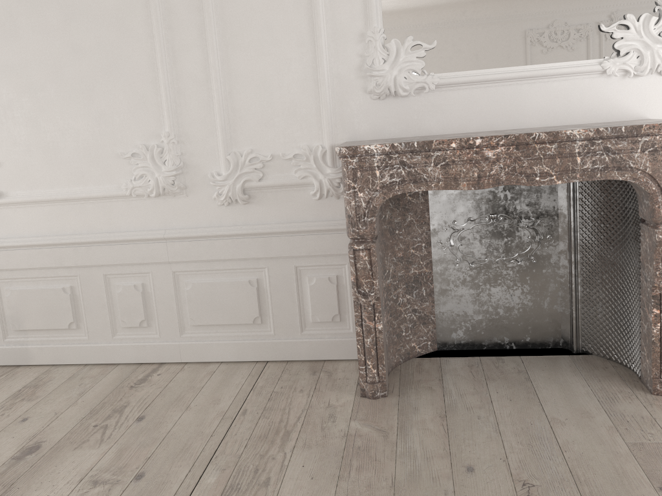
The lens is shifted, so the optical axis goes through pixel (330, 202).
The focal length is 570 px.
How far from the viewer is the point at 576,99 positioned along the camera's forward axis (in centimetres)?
289

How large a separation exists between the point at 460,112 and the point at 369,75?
0.51 m

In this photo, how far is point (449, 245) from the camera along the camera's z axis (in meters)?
3.20

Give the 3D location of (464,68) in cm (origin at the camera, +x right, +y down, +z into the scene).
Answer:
(69, -69, 294)

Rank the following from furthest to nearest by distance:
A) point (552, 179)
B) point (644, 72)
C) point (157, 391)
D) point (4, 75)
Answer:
point (4, 75)
point (157, 391)
point (644, 72)
point (552, 179)

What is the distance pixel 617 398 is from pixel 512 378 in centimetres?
48

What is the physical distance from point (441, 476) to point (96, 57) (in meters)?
2.75

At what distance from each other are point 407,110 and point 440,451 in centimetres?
165

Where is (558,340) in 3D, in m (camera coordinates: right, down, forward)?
(1.27, 0.77, 3.20)

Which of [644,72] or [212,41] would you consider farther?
[212,41]

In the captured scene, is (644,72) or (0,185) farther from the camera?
(0,185)

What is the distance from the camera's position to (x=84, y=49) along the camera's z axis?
10.5 feet

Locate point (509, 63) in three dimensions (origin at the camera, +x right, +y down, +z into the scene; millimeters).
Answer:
(910, -707, 2909)

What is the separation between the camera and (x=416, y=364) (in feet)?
10.3

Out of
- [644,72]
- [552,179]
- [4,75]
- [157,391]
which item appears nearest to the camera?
[552,179]

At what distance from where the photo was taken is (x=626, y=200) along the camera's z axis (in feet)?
9.13

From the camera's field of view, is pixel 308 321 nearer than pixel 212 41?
No

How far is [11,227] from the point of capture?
11.3 ft

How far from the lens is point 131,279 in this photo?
3.39 metres

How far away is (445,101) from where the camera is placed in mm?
2980

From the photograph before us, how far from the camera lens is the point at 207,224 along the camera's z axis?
3.27 m

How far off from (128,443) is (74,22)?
2.24 metres

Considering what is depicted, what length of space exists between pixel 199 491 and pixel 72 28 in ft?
8.21
